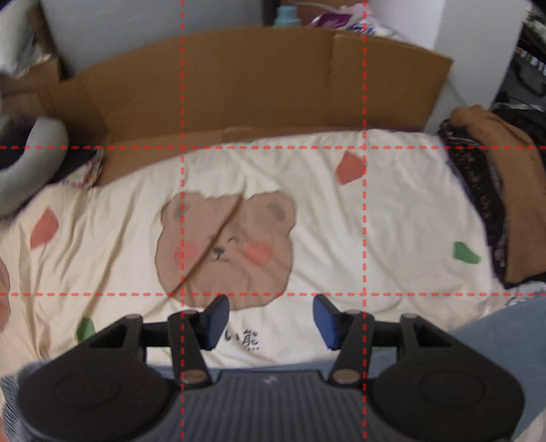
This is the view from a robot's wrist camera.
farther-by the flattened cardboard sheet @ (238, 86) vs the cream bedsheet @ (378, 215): 6.6cm.
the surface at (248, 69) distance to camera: 41.2cm.
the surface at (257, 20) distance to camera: 38.9cm.
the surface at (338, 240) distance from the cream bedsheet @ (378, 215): 8.2cm.
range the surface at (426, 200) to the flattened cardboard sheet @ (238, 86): 39.5cm.
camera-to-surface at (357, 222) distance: 37.1cm.
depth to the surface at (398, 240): 35.4cm.
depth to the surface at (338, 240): 35.5cm.
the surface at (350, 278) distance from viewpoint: 32.5cm.
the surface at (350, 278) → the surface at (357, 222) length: 8.9cm.
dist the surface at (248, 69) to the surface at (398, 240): 38.4cm.
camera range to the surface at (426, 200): 39.1cm.
